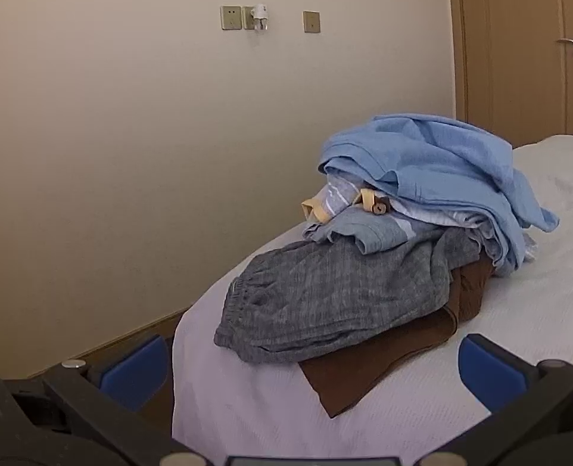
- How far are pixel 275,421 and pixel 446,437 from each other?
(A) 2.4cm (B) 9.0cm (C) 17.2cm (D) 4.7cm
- (C)
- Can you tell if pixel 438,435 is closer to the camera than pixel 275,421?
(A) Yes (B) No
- (A)
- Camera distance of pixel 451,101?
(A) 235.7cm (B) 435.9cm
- (A)
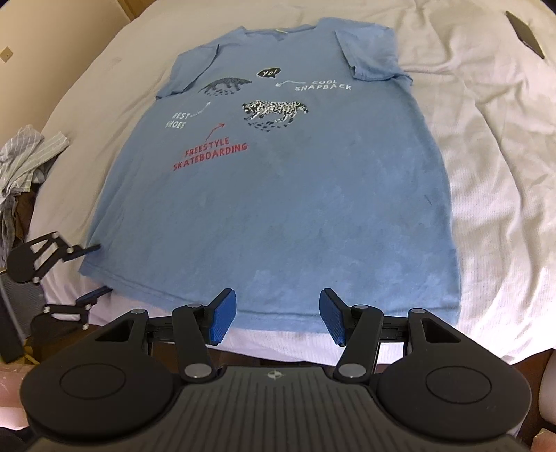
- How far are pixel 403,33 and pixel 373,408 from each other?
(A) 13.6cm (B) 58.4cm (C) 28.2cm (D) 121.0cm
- (B)
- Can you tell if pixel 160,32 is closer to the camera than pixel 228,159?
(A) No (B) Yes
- (A)
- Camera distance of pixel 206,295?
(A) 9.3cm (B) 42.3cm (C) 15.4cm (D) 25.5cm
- (D)
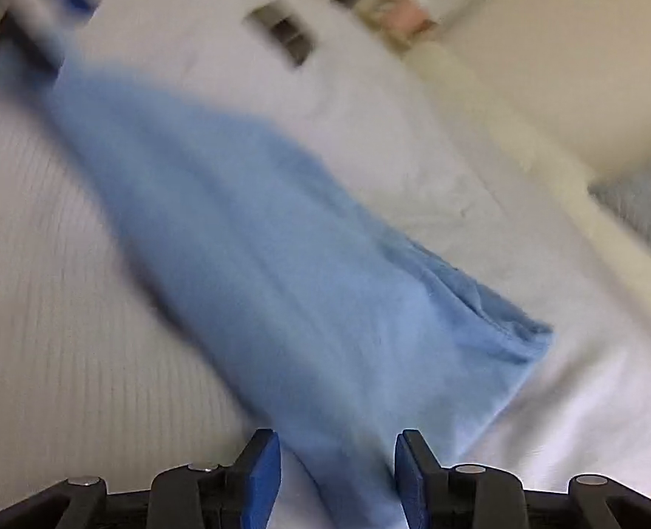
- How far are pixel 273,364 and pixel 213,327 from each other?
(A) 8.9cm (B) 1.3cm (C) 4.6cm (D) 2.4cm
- (D)
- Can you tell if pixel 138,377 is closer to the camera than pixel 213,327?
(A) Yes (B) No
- (A)
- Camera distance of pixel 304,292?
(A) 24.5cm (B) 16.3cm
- (A)
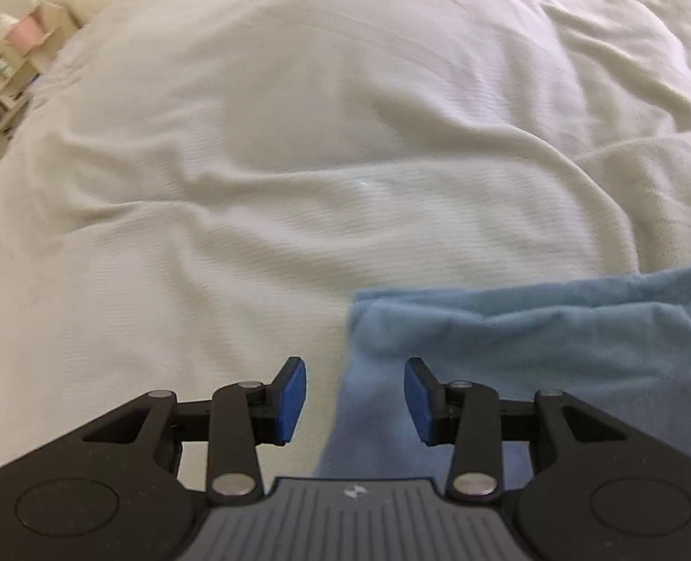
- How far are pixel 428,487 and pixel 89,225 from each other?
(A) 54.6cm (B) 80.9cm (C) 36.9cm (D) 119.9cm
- (C)
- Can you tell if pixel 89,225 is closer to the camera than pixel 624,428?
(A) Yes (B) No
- (B)
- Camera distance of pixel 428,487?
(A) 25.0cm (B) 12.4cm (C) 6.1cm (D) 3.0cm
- (C)
